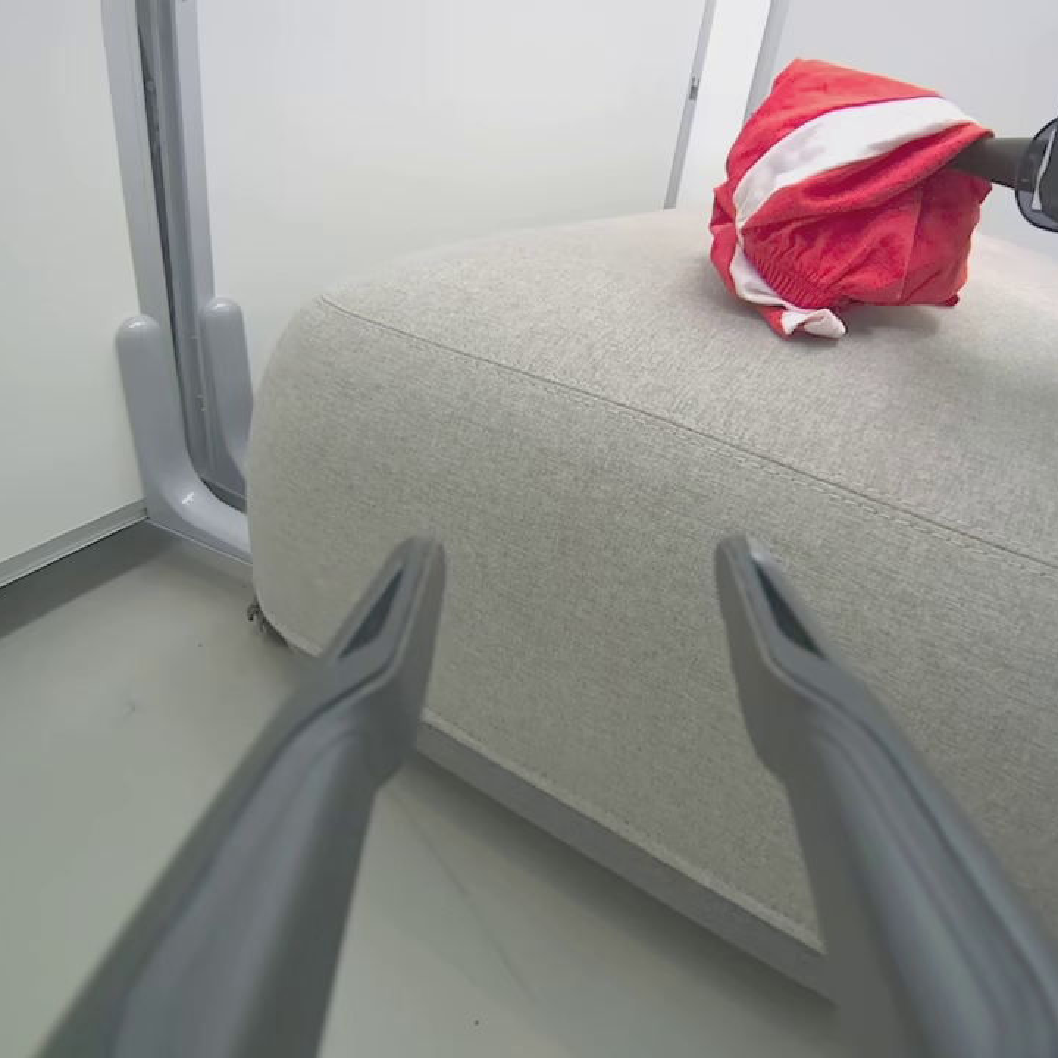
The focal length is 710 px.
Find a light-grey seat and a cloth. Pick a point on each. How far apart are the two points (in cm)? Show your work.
Light-grey seat: at (537, 401), depth ≈ 32.9 cm
Cloth: at (844, 215), depth ≈ 33.8 cm
Gap across the image ≈ 17.2 cm
Depth gap = 33.8 - 32.9 = 0.9 cm
Straight-line distance = sqrt(gap across the image^2 + depth gap^2) = sqrt(17.2^2 + 0.9^2) = 17.2 cm
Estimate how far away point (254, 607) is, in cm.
60.3
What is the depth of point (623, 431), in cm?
31.3
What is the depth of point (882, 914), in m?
0.055
